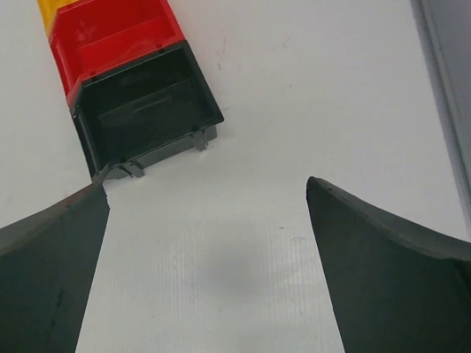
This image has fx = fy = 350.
1. If this photo were rotated 180 degrees, which side would the black open-top plastic bin at (149, 110) be on, right or left?
A. right
B. left
A
2. If the image is split into two equal columns numbered 0 and 1 from the right, which holds the red open-top plastic bin at (123, 23), column 0 or column 1?
A. column 1
B. column 0
A
